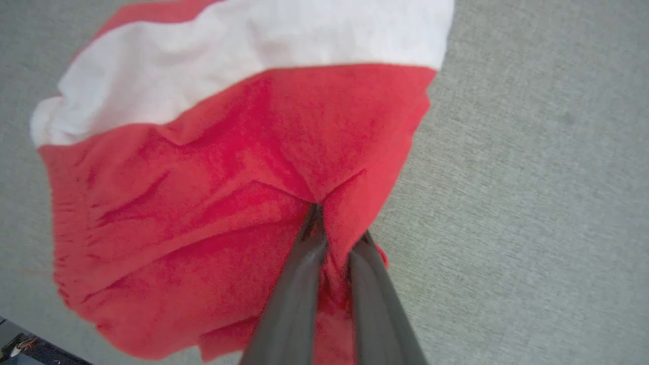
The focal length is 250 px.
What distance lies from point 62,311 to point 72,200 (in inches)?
2.90

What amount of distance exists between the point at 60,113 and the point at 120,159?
0.134 feet

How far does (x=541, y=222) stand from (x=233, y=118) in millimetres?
170

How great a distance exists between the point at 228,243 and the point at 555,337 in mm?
185

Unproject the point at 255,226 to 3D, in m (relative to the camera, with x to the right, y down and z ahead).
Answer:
(-0.033, 0.022, 0.120)

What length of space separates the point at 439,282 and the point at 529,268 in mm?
50

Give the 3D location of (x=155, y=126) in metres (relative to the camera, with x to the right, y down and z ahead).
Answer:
(-0.086, -0.028, 0.126)

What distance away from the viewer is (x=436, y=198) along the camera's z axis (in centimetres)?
13.0

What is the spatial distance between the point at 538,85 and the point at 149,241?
0.222 meters

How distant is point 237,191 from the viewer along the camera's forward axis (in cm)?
12.3

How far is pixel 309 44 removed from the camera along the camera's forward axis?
0.365ft

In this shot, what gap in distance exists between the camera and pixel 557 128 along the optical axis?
0.431 feet

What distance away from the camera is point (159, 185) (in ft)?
0.415

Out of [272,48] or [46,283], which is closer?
[272,48]

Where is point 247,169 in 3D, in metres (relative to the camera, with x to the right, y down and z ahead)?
(-0.038, -0.006, 0.122)

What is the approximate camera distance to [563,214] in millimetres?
131

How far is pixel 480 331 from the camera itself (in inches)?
5.23

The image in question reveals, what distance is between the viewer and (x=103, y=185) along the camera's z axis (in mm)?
126

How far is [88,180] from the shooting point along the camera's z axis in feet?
0.419
